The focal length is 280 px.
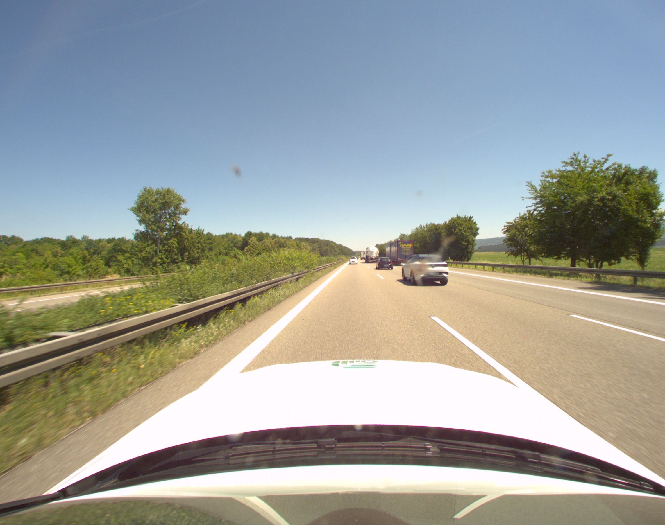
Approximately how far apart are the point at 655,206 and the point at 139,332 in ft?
109

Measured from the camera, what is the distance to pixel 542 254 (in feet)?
82.9

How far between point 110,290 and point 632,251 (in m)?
28.2

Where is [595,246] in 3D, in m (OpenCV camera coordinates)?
(19.41, -1.18, 19.52)

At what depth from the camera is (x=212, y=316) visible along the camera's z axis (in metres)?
7.15

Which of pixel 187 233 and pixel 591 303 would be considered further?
pixel 187 233

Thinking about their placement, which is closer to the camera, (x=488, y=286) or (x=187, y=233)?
(x=488, y=286)

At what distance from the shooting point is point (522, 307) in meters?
7.80

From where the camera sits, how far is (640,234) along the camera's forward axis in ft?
56.8

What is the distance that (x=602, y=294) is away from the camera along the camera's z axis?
9.84m

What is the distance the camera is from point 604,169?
65.9 ft

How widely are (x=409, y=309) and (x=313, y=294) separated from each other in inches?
186

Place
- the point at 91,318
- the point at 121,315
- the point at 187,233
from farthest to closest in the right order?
1. the point at 187,233
2. the point at 121,315
3. the point at 91,318

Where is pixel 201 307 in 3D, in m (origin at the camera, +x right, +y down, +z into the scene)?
(-2.65, 0.90, 5.99)

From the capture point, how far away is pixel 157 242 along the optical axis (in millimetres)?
38047

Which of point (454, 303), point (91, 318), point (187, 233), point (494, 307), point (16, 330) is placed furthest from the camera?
point (187, 233)

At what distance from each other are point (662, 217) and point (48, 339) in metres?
28.1

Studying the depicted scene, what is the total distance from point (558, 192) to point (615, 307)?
2133 cm

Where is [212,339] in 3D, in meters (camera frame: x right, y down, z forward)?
(-2.16, 1.37, 5.31)

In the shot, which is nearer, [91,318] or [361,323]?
[91,318]

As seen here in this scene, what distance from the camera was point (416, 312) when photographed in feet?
24.2

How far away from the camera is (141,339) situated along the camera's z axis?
4784mm

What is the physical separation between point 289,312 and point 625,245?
24.4 metres
